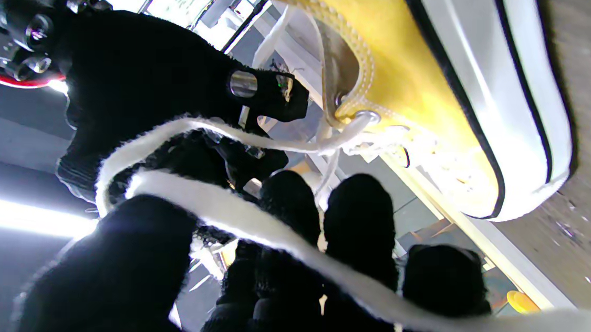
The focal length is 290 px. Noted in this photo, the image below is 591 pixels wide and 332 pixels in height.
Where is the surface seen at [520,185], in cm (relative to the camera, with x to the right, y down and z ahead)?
(11.3, 1.0, 14.2)

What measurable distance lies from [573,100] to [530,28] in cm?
4.2

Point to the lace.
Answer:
[264,229]

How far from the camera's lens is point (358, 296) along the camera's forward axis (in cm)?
7.7

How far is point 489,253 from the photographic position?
0.442m

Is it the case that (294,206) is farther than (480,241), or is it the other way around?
(480,241)

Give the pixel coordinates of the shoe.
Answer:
[442,78]

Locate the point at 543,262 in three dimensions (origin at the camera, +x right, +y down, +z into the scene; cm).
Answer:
(28.8, 11.2, 32.2)

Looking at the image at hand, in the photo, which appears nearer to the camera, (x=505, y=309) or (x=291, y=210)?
(x=291, y=210)

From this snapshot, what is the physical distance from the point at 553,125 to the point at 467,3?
72 mm

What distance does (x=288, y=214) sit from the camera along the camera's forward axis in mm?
85

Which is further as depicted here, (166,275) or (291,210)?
(291,210)

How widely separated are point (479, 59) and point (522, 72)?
21 mm

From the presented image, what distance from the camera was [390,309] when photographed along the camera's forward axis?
0.243ft

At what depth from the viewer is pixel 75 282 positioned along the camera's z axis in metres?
0.049

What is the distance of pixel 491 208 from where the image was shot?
0.562 feet

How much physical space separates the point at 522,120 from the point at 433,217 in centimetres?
45.4

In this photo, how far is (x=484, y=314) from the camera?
0.232 feet

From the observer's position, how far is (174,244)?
0.061 meters
